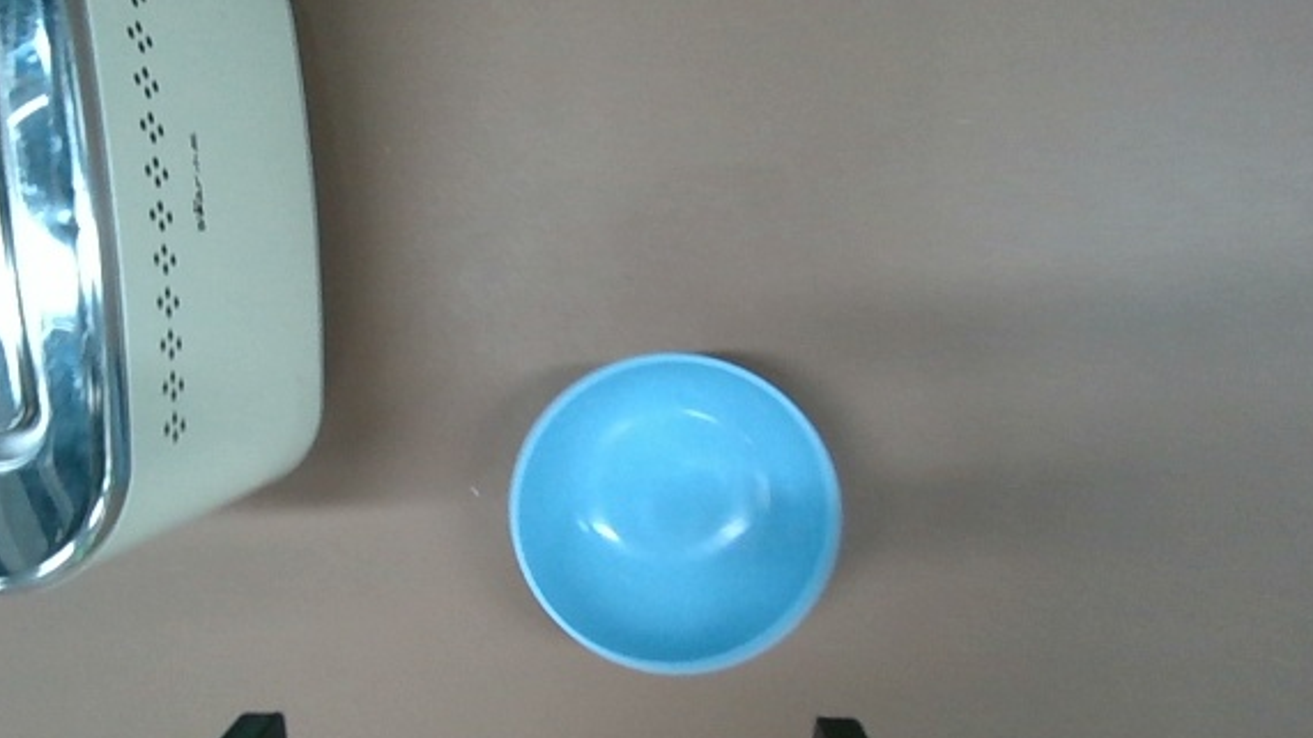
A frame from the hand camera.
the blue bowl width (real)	5.5in
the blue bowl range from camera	15.8in
